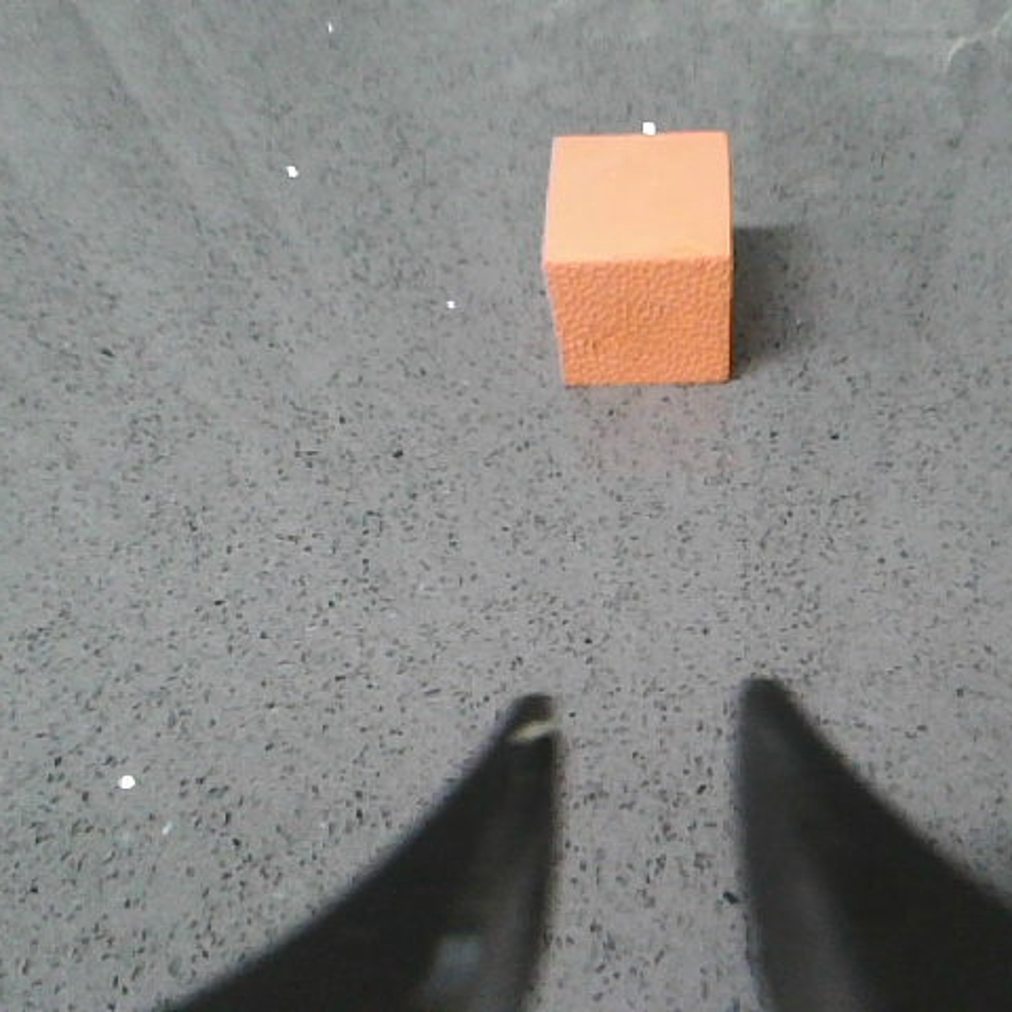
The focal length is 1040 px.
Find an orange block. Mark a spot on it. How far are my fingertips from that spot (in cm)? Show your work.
Where the fingertips would meet: pixel (669, 766), depth ≈ 11.7 cm
Orange block: pixel (637, 262), depth ≈ 32.0 cm
Ahead = object depth - fingertip depth = 32.0 - 11.7 = 20.3 cm
Right of the fingertips ≈ -0.4 cm
Down from the fingertips ≈ -10.0 cm
Total distance = sqrt(ahead^2 + right^2 + down^2) = sqrt(20.3^2 + (-0.4)^2 + (-10.0)^2) = 22.6 cm
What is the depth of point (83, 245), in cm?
42.0
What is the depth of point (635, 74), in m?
0.47
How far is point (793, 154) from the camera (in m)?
0.43
